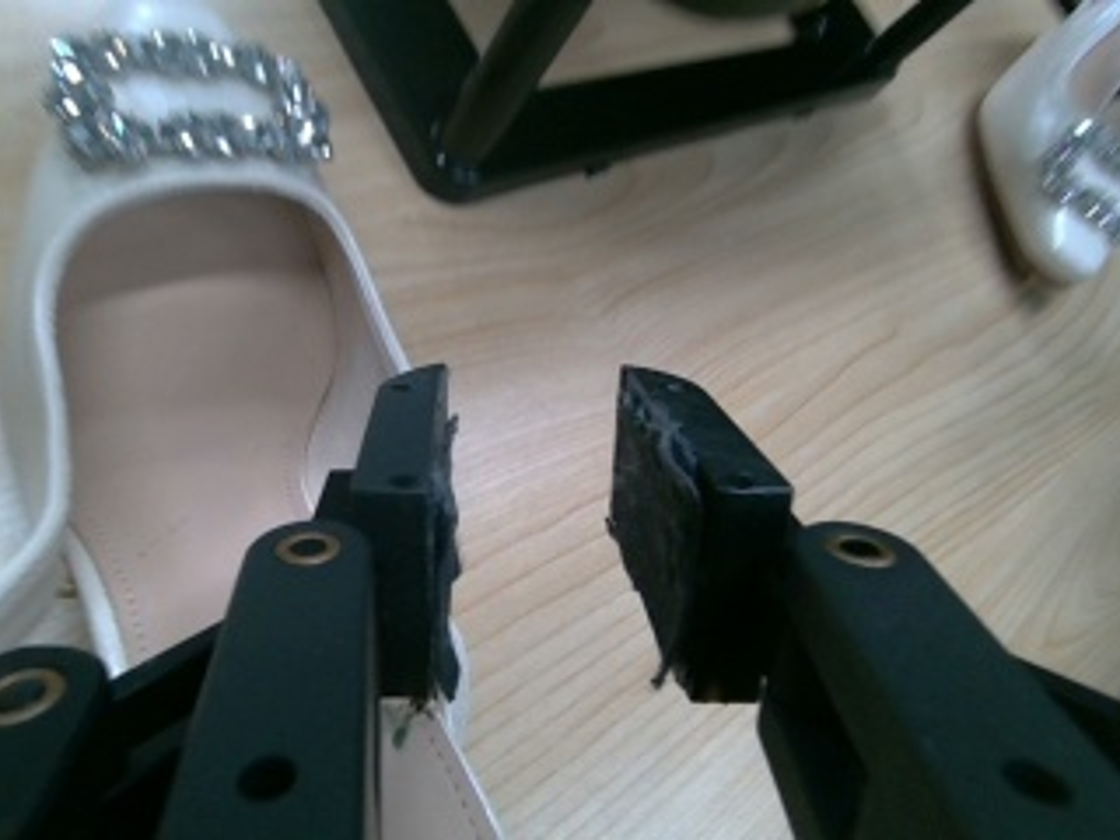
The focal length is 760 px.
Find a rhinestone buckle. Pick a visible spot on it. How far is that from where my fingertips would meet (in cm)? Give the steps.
Where the fingertips would meet: at (526, 433), depth ≈ 11.2 cm
Rhinestone buckle: at (110, 138), depth ≈ 15.0 cm
Forward = object depth - fingertip depth = 15.0 - 11.2 = 3.8 cm
Right of the fingertips ≈ -7.9 cm
Down from the fingertips ≈ -5.8 cm
Distance = √(forward² + right² + down²) = √(3.8² + (-7.9)² + (-5.8)²) = 10.5 cm
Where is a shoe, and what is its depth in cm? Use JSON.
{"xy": [1072, 138], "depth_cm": 33.8}
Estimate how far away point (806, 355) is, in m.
0.279
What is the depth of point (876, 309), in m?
0.306
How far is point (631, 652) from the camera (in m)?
0.209
